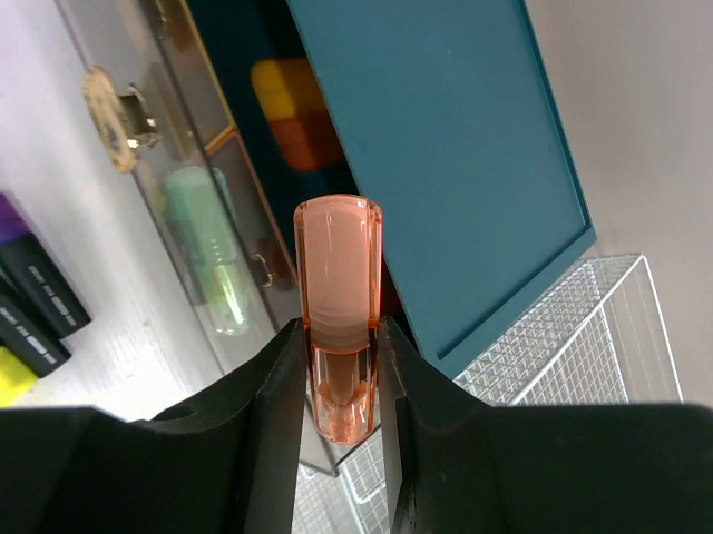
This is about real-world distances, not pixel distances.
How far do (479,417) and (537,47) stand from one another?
0.362 m

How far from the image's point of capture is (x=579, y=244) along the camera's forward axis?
0.331 meters

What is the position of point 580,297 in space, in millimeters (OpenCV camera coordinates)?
(186, 23, 367)

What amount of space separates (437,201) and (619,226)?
288mm

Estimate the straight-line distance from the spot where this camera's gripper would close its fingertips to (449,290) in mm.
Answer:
96

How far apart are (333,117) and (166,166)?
0.074 m

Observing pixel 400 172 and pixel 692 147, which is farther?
pixel 692 147

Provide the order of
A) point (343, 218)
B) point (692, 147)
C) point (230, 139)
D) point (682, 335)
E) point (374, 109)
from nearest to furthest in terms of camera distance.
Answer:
point (343, 218) → point (374, 109) → point (230, 139) → point (692, 147) → point (682, 335)

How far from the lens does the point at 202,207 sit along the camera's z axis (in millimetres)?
201

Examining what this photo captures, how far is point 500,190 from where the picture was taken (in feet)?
0.899

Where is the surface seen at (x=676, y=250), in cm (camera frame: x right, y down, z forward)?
(29.2, -1.8, 39.9)

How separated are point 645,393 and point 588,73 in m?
0.313

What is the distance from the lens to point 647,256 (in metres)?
0.419

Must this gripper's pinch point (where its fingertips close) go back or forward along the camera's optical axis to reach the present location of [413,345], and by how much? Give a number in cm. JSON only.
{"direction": "forward", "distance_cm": 6.7}

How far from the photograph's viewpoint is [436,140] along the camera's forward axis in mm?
238

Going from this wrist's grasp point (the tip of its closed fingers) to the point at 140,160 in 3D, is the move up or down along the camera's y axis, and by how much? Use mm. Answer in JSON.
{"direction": "up", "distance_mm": 62}

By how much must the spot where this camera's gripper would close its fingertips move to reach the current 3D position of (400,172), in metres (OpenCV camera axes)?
(0.026, -0.067, 0.067)

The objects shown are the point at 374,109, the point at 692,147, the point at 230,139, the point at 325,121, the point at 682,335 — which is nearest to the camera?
the point at 374,109

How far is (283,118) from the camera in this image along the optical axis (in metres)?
0.268

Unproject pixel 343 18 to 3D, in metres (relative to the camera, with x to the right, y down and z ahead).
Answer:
(-0.007, -0.118, 0.205)

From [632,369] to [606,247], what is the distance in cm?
12.5

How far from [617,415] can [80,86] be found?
1.356 ft

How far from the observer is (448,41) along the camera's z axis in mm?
258

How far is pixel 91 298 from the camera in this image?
0.325m

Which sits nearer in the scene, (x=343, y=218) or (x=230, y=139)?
(x=343, y=218)

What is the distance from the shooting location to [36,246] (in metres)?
0.296

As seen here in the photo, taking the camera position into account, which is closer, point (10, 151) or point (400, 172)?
point (400, 172)
